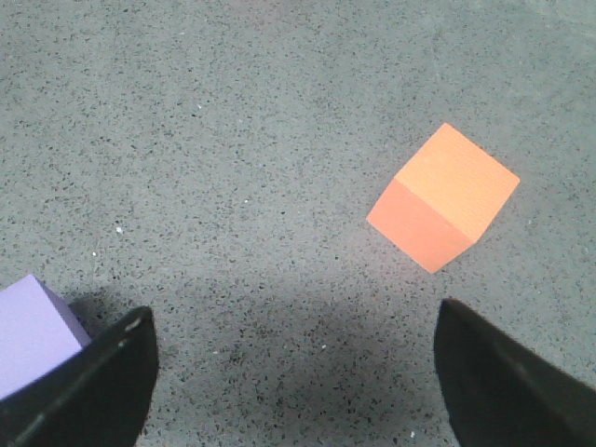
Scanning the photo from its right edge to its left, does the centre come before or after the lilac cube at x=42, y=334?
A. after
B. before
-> B.
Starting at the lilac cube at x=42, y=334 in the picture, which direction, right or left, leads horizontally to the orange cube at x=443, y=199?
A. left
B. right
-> B.
